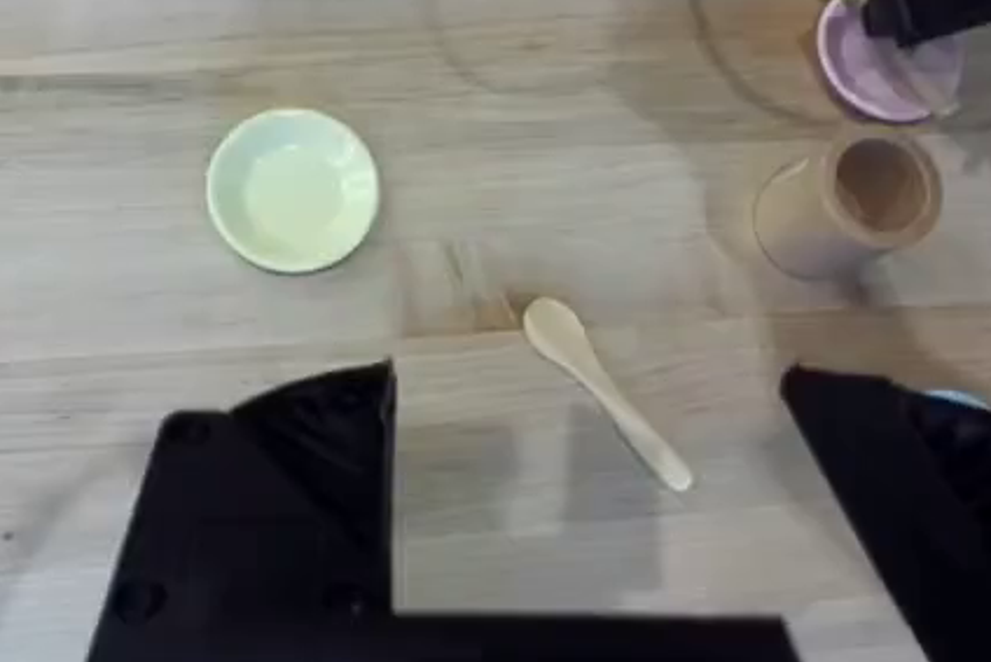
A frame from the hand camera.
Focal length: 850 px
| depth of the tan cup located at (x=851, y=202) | 407 mm |
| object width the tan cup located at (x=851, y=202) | 54 mm |
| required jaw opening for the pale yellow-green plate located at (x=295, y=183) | 79 mm |
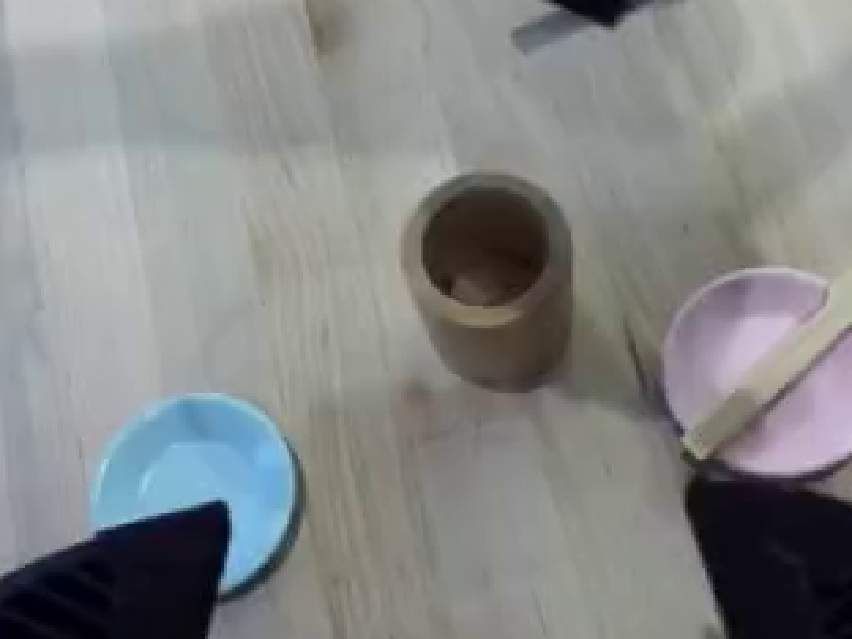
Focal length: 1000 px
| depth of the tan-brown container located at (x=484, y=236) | 364 mm |
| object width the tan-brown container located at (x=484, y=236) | 55 mm |
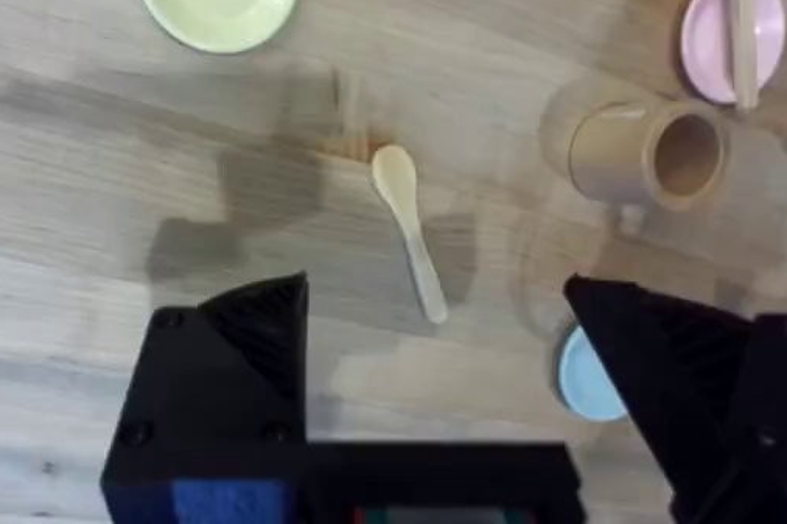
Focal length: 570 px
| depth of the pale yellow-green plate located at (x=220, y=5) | 284 mm |
